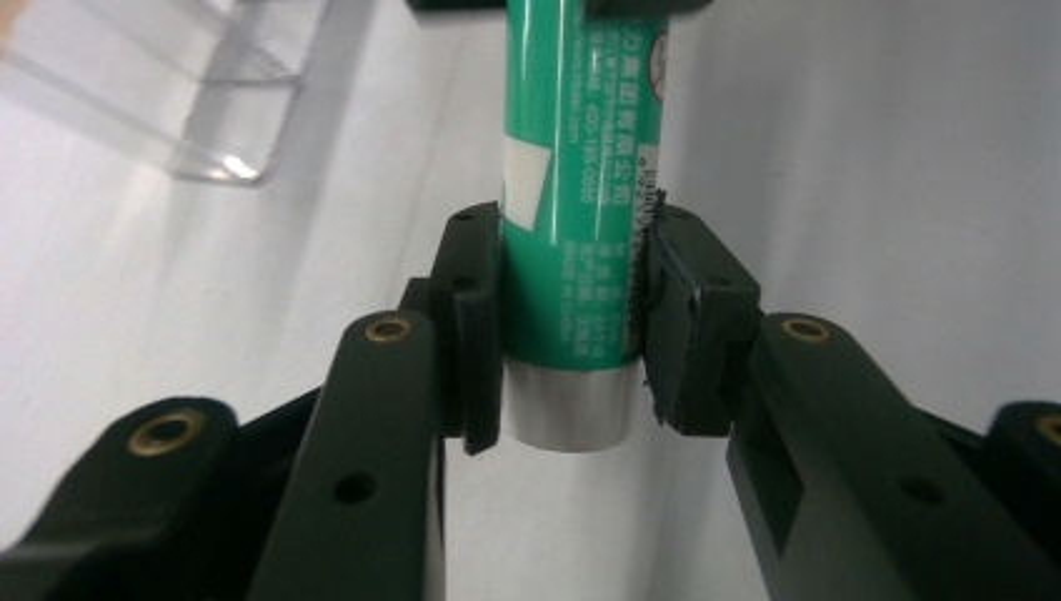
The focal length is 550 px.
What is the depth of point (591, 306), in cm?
9.3
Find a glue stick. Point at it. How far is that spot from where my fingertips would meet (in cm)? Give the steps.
Where the fingertips would meet: at (554, 277), depth ≈ 10.8 cm
Glue stick: at (586, 63), depth ≈ 8.1 cm
Forward = object depth - fingertip depth = 8.1 - 10.8 = -2.7 cm
Right of the fingertips ≈ 0.4 cm
Down from the fingertips ≈ -3.1 cm
Distance = √(forward² + right² + down²) = √((-2.7)² + 0.4² + (-3.1)²) = 4.1 cm
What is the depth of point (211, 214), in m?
0.21
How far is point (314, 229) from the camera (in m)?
0.19
